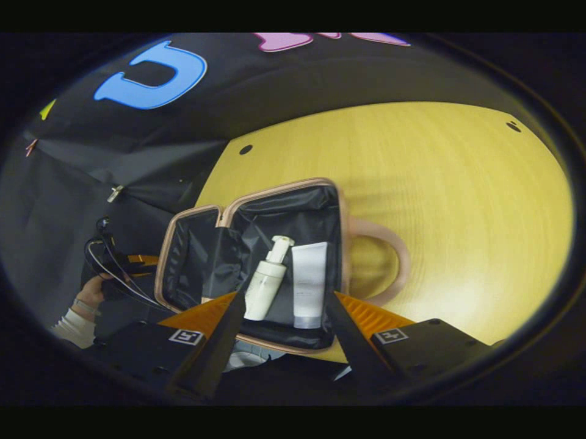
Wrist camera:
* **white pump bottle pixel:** 265,281
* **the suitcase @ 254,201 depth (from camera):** 32.4 centimetres
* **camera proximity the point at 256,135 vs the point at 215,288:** The point at 215,288
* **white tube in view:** Yes
